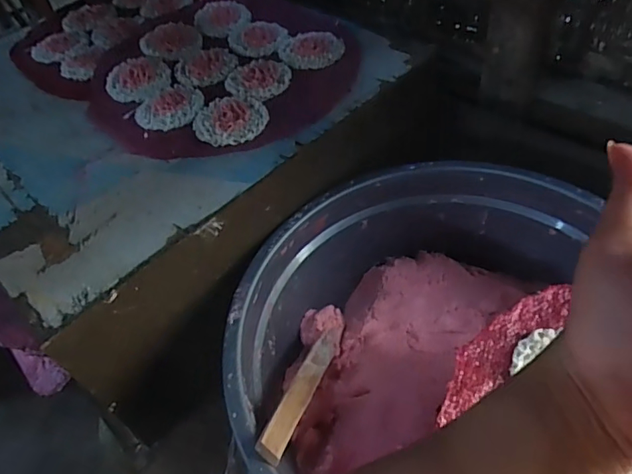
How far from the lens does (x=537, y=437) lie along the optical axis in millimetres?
201

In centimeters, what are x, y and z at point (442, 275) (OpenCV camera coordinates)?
(15.0, 4.5, 59.0)

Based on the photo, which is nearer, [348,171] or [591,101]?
[348,171]

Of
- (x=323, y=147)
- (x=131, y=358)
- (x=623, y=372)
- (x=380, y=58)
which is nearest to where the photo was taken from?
(x=623, y=372)

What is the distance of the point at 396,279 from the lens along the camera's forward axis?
0.60m

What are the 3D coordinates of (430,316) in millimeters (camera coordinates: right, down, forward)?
(129, 90, 563)

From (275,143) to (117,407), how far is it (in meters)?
0.31

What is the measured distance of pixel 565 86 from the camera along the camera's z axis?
2.105 ft

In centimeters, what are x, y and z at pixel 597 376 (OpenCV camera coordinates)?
(11.5, 5.7, 20.3)

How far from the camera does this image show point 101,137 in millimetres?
551

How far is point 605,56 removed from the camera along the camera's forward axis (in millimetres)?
659

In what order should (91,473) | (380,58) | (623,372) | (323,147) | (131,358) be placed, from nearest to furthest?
(623,372) → (131,358) → (323,147) → (380,58) → (91,473)

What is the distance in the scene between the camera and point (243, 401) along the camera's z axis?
407mm

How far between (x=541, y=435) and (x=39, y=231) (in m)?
0.44

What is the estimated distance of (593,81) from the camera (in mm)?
680

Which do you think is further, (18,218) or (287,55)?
(287,55)

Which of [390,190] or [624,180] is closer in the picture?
[624,180]

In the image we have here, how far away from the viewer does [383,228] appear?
0.60 metres

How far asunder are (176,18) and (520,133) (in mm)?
491

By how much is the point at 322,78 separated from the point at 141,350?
14.18 inches

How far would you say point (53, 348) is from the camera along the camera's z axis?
39.1cm

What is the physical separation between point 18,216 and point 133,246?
5.00 inches

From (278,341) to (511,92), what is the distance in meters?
0.42
